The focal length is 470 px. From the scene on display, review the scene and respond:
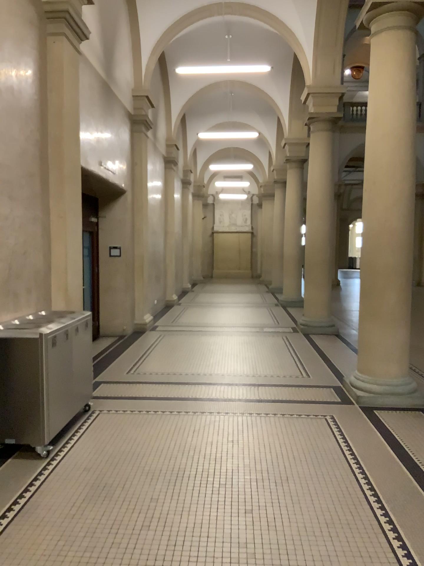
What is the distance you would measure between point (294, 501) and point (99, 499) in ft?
4.15

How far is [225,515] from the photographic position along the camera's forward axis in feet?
9.62

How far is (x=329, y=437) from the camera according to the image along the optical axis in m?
4.05

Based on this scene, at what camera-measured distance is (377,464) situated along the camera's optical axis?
3.59m

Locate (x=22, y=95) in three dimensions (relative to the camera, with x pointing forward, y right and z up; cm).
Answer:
(438, -175, 168)

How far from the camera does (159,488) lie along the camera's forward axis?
323 centimetres

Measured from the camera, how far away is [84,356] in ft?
15.6

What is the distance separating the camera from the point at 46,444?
3.76 m

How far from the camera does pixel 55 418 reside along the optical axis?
387cm

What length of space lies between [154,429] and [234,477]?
3.55 ft

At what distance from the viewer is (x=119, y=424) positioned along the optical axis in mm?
4336

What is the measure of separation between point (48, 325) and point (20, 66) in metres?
2.38

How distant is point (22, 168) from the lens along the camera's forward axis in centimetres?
442

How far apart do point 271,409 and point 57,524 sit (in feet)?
8.07

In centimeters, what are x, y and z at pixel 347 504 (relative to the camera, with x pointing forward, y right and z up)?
(303, 87, -145)

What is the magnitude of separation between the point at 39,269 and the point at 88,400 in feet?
4.70

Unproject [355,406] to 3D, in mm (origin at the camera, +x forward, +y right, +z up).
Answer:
(4805, 1466, -1318)
